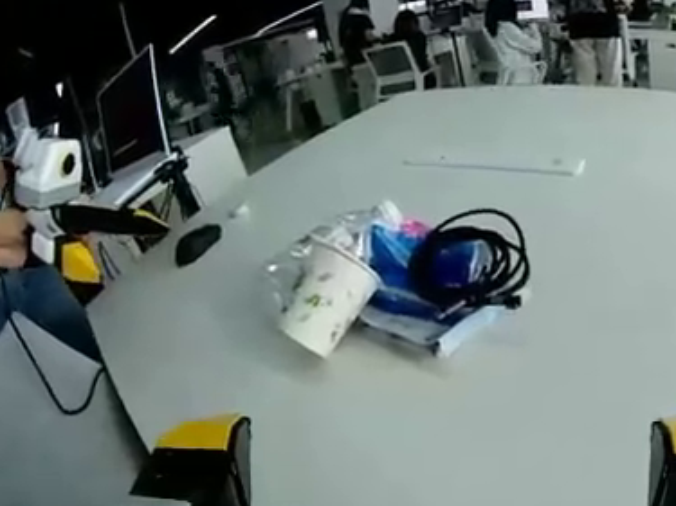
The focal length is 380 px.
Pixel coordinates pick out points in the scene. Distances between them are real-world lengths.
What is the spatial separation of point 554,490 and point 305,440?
17.8 centimetres

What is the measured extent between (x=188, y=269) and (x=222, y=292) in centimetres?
15.0

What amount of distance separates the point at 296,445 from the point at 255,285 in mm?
246

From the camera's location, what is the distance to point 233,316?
0.43 m

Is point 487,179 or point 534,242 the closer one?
point 534,242

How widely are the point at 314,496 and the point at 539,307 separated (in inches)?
9.15

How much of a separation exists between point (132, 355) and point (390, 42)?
3.25 metres

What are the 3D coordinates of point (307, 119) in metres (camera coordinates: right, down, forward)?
(-0.468, -1.739, 4.821)

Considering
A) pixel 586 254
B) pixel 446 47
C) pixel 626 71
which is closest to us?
pixel 586 254

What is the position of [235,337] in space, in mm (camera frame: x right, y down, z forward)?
(-116, 90, 400)

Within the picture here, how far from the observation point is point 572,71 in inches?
86.63

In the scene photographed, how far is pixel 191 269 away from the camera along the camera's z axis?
59.5cm

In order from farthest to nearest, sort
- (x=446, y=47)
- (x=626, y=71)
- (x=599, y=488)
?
(x=446, y=47) → (x=626, y=71) → (x=599, y=488)

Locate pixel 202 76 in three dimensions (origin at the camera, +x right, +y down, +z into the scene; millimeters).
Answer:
(-2039, -2402, 4712)

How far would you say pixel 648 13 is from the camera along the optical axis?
3.05 m

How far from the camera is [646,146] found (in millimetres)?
432

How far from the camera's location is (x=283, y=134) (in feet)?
16.28

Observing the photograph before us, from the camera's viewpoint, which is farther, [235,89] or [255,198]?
[235,89]

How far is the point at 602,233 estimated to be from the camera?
0.32 meters

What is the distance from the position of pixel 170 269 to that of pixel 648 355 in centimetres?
67.7

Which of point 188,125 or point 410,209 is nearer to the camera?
point 410,209

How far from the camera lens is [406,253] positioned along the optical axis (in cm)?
36.4

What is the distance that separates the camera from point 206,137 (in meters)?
2.10
